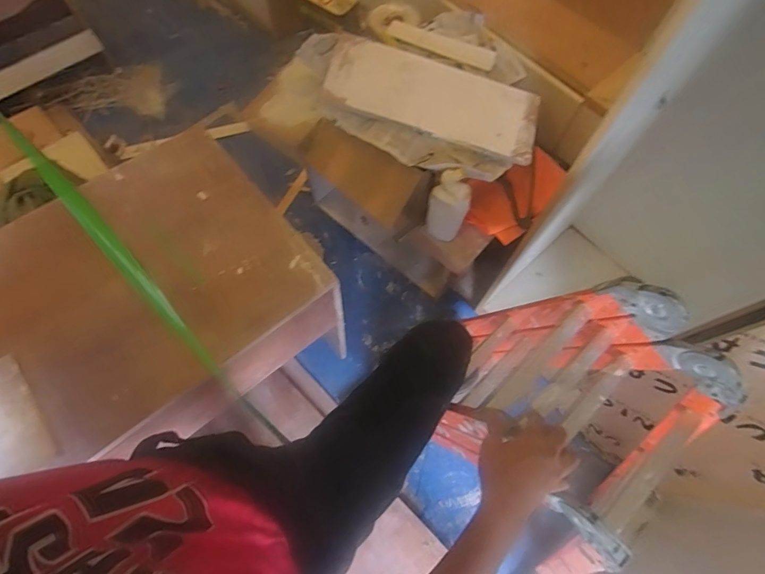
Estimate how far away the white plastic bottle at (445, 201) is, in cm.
109.3
